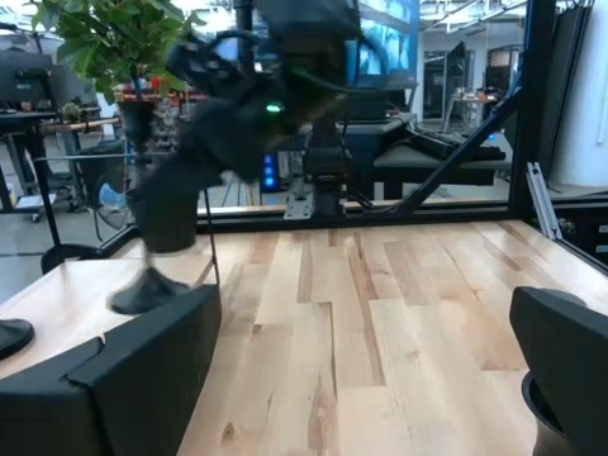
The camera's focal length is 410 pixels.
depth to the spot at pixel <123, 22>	52.2 cm
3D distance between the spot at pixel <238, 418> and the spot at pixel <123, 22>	48.3 cm
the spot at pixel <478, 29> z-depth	318.1 cm
